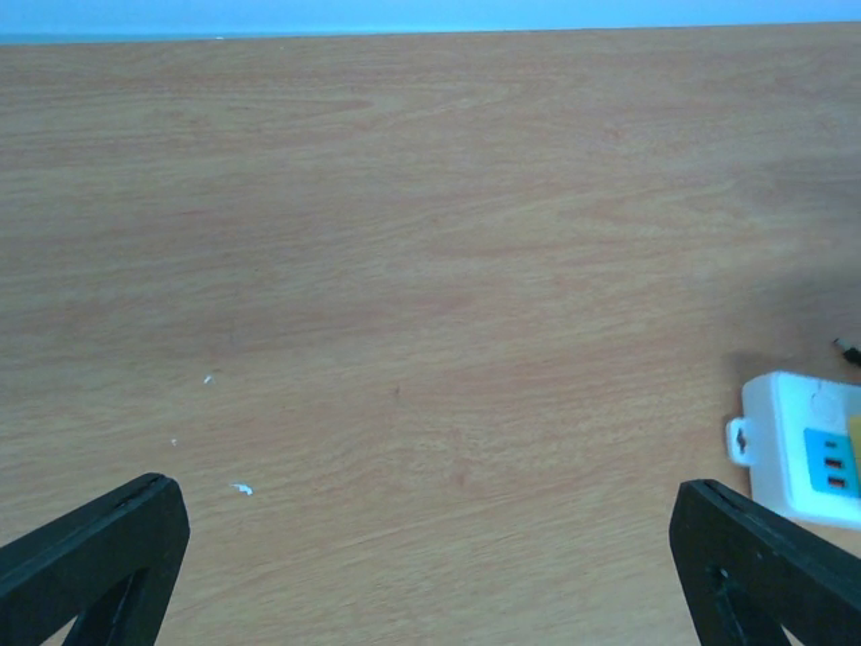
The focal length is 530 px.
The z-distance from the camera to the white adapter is 0.289 m.
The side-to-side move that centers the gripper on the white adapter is 0.198 m to the right.
